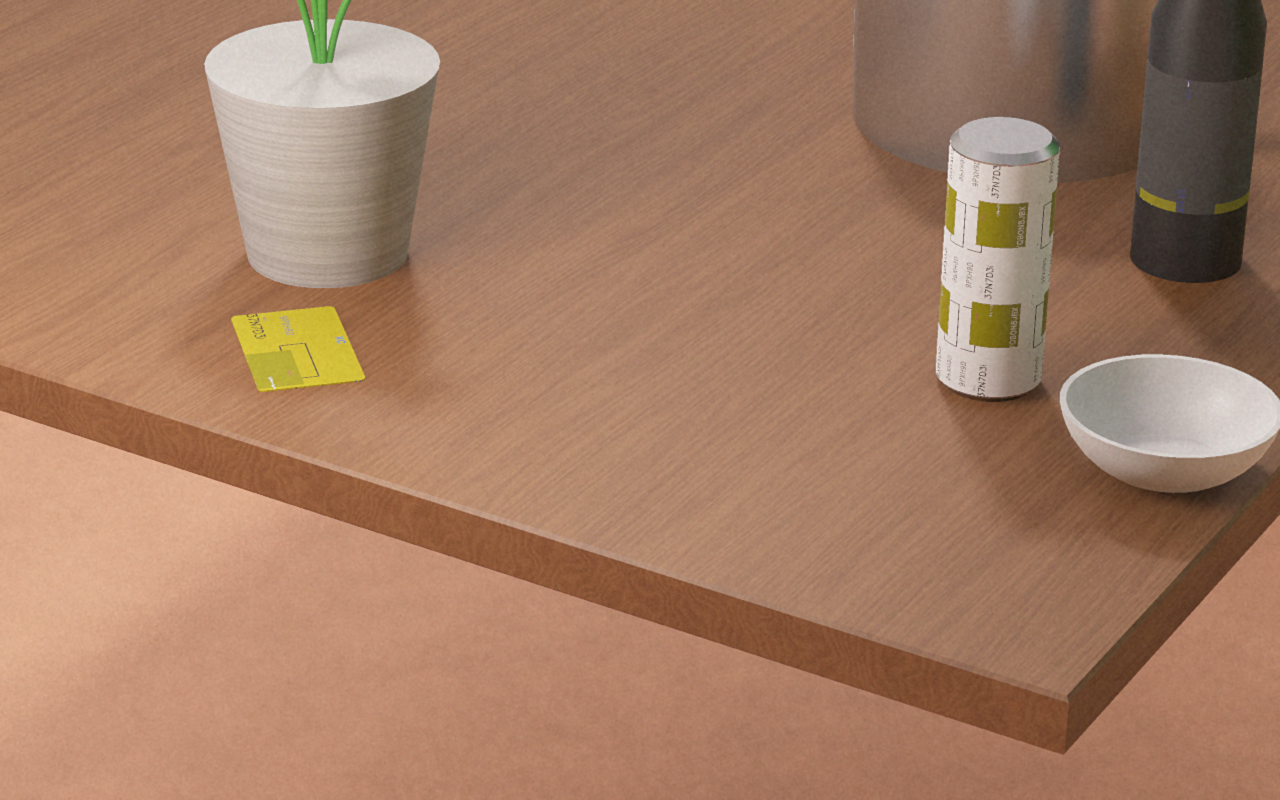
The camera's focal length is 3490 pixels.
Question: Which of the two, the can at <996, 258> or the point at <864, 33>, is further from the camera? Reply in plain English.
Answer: I think the point at <864, 33>.

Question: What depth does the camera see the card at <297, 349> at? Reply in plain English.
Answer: Roughly 1.77 meters.

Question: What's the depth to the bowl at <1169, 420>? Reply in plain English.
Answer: Maybe 1.70 meters.

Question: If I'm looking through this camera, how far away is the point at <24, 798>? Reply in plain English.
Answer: 2.49 meters, roughly.

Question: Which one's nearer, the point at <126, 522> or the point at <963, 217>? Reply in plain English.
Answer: The point at <963, 217> is nearer.

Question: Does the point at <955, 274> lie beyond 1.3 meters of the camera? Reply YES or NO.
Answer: YES

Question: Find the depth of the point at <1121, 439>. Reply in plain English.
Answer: Estimated at 1.69 meters.

